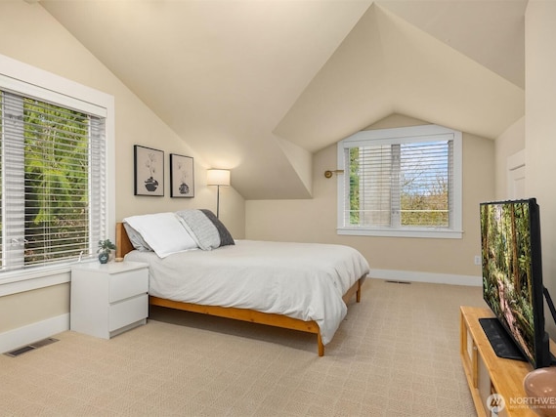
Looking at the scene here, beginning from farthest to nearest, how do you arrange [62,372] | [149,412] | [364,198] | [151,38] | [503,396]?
1. [364,198]
2. [151,38]
3. [62,372]
4. [149,412]
5. [503,396]

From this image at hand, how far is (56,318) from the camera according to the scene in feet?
8.81

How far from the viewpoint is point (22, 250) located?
2.53m

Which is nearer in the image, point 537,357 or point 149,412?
point 537,357

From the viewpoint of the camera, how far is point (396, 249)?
193 inches

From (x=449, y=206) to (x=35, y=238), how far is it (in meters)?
4.71

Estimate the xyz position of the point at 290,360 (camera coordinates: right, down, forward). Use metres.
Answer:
(0.08, 1.01, 2.28)

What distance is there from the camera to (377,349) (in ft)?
8.14

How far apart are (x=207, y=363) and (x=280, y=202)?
11.4 feet

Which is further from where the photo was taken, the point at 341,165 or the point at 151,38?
the point at 341,165

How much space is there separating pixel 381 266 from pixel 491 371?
12.1 feet

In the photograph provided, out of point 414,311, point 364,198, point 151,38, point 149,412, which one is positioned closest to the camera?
point 149,412

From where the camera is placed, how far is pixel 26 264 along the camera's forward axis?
256 centimetres

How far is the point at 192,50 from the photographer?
2.94 metres

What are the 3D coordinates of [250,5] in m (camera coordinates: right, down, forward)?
(-0.20, -1.47, 2.48)

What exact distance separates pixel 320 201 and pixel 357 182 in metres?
0.61

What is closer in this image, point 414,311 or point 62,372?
point 62,372

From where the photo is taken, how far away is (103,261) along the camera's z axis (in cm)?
289

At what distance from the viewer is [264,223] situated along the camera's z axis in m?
5.55

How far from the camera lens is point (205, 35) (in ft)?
9.12

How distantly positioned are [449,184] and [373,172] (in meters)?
1.00

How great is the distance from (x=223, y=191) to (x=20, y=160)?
2.79 meters

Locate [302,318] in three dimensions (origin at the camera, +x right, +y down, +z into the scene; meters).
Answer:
(0.16, 0.76, 2.36)
